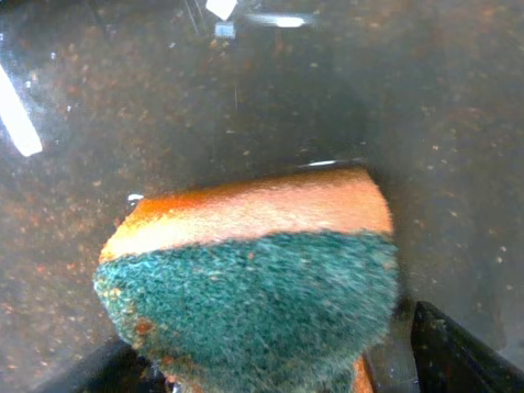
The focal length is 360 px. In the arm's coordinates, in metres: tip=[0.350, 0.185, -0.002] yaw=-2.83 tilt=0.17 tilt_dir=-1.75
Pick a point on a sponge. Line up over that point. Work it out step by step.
Sponge: pixel (245, 277)
Where the gripper would land: (292, 322)
Gap right in the image ≈ -0.010 m
Gap up in the image ≈ 0.026 m
Image right, in the arm's axes = (cos(yaw), sin(yaw)) = (cos(-2.83), sin(-2.83)) = (-0.952, -0.307)
Image up, in the arm's axes = (-sin(yaw), cos(yaw)) = (0.307, -0.952)
Move = gap right × image right + gap up × image up = -0.010 × (-0.952, -0.307) + 0.026 × (0.307, -0.952) = (0.018, -0.022) m
Goal = tip + move = (0.350, 0.185) + (0.018, -0.022) = (0.368, 0.163) m
Length of the move = √(0.018² + (-0.022)²) = 0.028 m
Already lined up (within 0.02 m)? 0.028 ≥ 0.02, so no
